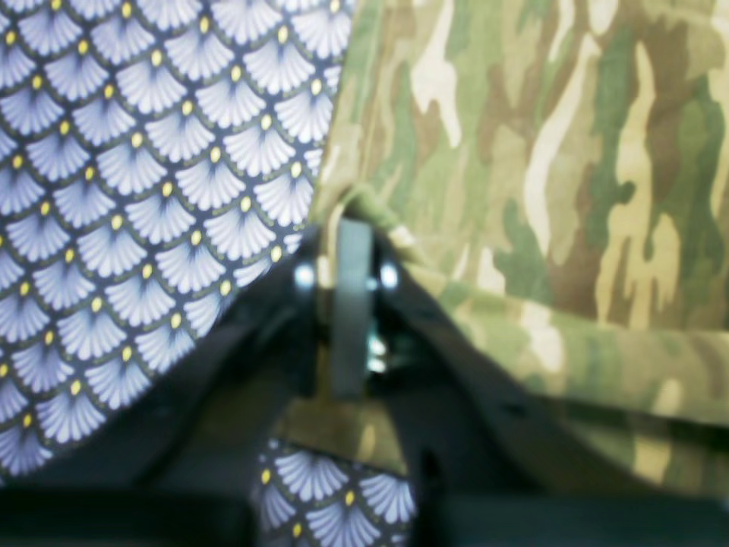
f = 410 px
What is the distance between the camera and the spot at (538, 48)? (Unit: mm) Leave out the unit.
195
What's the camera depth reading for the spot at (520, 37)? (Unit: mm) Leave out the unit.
195
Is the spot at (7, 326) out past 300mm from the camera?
No
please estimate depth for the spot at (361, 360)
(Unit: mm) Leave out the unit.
101
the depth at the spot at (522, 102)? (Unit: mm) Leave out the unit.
193
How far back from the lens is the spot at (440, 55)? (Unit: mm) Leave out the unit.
194
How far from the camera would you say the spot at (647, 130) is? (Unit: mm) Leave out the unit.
192
